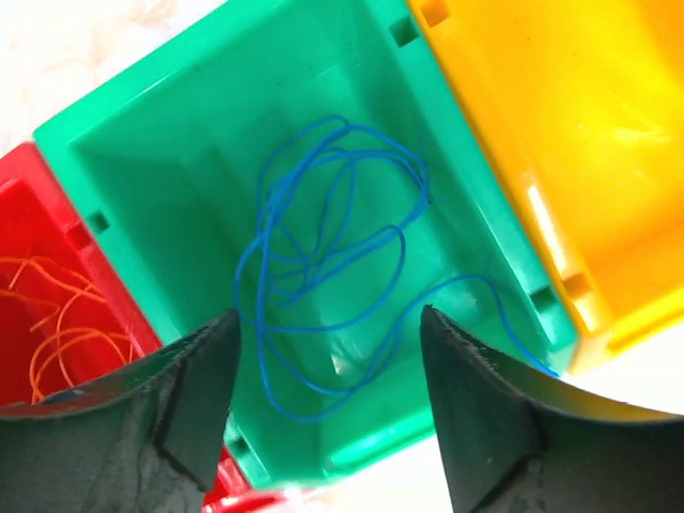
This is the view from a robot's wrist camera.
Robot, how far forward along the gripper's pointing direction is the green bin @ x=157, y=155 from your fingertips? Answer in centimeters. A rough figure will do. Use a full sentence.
In the gripper's forward direction, the gap from the tips to the green bin @ x=157, y=155 measures 6 cm.

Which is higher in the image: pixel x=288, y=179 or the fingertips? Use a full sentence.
In the image, pixel x=288, y=179 appears higher than the fingertips.

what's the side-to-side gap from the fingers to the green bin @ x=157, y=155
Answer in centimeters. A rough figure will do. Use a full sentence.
The horizontal offset in the image from the tool tip to the green bin @ x=157, y=155 is 7 cm to the left.

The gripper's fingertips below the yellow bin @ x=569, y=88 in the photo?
Yep.

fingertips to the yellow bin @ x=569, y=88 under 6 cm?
Nope.

